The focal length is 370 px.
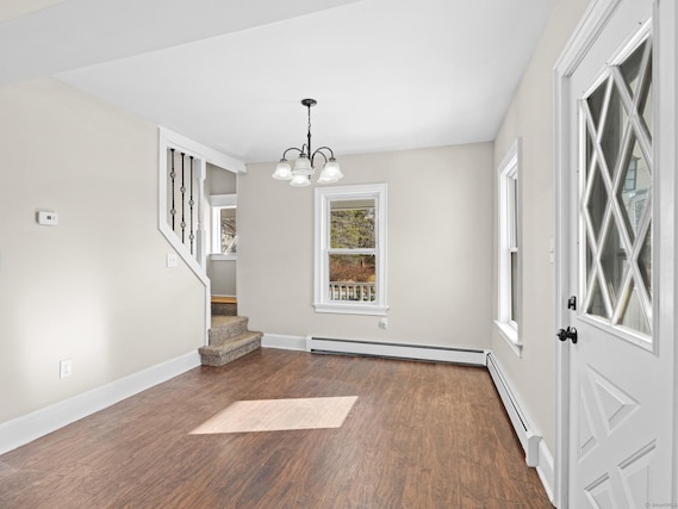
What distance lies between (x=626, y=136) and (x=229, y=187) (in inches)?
219

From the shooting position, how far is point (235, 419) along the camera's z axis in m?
2.85

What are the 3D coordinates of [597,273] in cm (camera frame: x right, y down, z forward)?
(104, 8, 153)

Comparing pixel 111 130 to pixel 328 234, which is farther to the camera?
pixel 328 234

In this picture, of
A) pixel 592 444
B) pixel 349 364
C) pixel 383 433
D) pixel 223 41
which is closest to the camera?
pixel 592 444

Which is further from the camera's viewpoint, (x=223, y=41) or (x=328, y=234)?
(x=328, y=234)

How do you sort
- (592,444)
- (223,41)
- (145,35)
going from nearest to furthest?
1. (592,444)
2. (145,35)
3. (223,41)

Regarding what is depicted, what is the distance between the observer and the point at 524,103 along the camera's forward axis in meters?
2.63

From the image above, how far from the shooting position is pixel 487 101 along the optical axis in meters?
3.16

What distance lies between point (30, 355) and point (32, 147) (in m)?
1.46

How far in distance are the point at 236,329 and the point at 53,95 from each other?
10.5 feet

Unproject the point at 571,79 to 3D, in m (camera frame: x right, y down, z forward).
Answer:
(1.09, -0.82, 1.77)

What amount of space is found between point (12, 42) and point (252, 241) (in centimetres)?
343

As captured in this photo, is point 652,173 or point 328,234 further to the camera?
point 328,234

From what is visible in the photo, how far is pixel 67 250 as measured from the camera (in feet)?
9.09

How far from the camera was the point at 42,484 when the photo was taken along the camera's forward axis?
78.7 inches

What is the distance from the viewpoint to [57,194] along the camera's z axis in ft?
8.86

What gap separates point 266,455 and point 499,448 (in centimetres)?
151

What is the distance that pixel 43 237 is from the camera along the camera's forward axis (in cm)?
260

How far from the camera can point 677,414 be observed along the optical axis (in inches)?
36.8

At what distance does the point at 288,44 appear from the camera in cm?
226

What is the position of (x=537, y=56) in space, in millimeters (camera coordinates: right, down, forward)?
(1197, -1193, 2276)

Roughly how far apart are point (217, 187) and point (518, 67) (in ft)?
15.8
